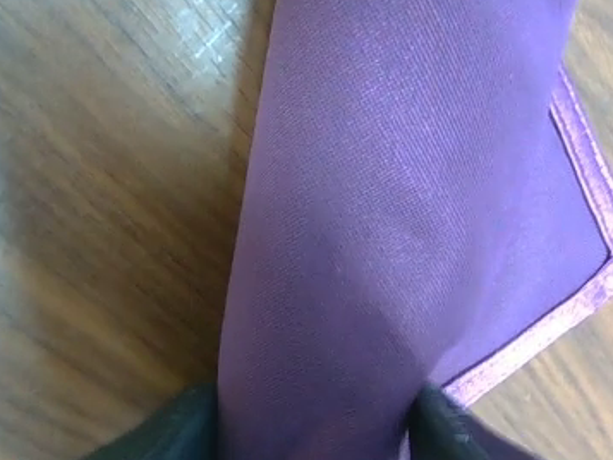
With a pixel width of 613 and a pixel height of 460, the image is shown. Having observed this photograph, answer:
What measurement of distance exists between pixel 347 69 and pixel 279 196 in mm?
24

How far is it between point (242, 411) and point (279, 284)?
27 mm

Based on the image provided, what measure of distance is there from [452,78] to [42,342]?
0.307 feet

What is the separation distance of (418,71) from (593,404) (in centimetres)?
11.8

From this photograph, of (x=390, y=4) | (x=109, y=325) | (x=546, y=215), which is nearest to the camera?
(x=390, y=4)

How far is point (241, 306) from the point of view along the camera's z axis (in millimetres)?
127

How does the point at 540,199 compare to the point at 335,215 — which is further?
the point at 540,199

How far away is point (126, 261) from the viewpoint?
5.32 inches

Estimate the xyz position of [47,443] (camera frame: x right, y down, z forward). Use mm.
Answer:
(-56, 46, 142)

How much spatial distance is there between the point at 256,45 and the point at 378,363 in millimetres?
63

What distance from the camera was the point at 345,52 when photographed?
116 mm

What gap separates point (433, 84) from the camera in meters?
0.118

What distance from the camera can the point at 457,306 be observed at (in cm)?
13.2

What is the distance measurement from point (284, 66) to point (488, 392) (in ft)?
0.329

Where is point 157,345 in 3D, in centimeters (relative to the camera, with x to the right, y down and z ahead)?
(-3.2, 2.5, 14.2)

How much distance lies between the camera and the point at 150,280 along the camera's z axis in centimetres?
13.7

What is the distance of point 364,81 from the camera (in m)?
0.116

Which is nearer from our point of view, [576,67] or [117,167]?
[117,167]

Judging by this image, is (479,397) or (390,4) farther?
(479,397)

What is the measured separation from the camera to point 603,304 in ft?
0.567

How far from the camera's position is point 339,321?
0.122 metres

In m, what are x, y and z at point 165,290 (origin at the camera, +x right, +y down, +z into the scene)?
(-0.029, 0.013, 0.139)

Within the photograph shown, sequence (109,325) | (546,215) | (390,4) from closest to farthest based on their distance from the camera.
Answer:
(390,4)
(109,325)
(546,215)
